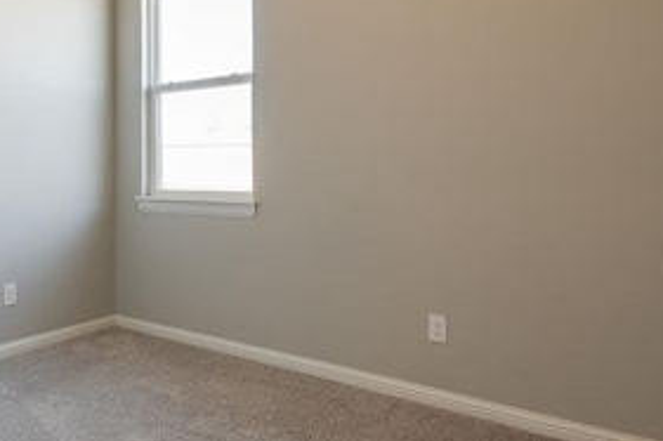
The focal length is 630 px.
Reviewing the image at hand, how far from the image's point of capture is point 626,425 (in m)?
2.67

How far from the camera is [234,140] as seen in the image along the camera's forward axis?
11.5ft

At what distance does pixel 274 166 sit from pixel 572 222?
1.36 m

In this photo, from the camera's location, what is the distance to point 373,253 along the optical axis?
10.1ft

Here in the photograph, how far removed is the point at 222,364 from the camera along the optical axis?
132 inches

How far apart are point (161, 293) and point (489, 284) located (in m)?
1.87

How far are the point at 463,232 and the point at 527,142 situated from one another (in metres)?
0.45

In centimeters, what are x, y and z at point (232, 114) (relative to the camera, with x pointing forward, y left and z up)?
(350, 58, 60)

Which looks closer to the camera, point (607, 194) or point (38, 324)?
point (607, 194)

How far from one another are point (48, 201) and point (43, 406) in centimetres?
127

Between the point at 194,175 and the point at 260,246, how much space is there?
647 mm

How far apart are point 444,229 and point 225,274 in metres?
1.23

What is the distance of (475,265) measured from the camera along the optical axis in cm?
288

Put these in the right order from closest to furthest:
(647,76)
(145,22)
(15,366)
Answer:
(647,76)
(15,366)
(145,22)

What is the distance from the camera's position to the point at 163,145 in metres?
3.78

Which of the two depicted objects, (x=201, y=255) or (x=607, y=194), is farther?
(x=201, y=255)

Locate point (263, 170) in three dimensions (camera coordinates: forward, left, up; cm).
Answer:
(334, 39, 27)

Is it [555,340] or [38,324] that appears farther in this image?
[38,324]

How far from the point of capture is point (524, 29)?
2.70m

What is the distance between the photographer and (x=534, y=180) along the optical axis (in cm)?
274

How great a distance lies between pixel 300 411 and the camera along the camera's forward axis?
2809mm

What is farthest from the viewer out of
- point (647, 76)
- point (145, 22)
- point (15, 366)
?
point (145, 22)

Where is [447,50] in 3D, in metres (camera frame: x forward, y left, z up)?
(2.85, -0.46, 0.74)
